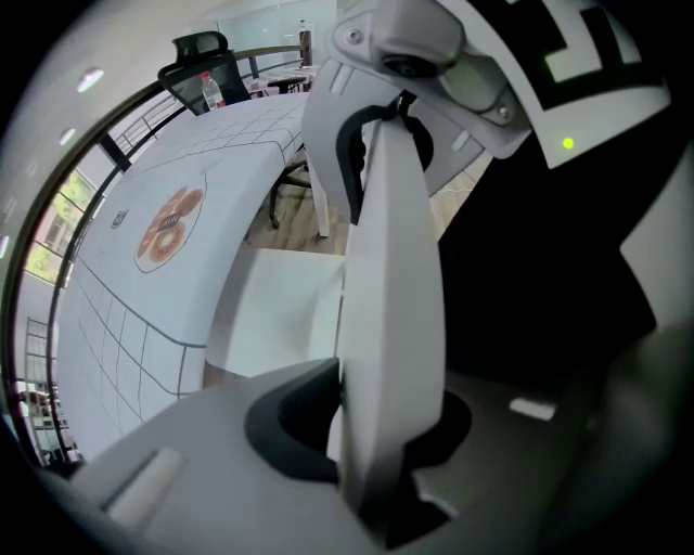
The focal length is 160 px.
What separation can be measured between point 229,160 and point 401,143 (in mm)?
278

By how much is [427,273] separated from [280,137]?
32.6cm

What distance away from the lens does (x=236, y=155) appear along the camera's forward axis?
0.196 meters

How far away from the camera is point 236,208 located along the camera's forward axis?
0.166 metres

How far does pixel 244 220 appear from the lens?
7.10 inches

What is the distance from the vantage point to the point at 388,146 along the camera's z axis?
62 millimetres

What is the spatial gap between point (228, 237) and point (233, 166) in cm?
12.8

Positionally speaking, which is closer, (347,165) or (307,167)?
(347,165)

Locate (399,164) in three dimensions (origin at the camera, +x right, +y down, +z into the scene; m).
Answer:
(0.021, -0.048, 0.060)

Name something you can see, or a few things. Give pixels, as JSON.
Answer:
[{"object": "white backrest slab", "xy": [389, 314]}, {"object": "seat", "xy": [278, 314]}, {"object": "table", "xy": [141, 270]}]

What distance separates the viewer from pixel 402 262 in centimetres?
6.3

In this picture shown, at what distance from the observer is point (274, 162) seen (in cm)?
21.1

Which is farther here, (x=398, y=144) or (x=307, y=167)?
(x=307, y=167)

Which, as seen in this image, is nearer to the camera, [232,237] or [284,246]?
[232,237]

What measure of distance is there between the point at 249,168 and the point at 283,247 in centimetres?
82.1

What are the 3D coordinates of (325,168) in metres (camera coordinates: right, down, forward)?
(-0.016, -0.070, 0.093)

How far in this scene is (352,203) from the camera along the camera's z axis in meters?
0.114

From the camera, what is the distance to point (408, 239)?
0.061 m
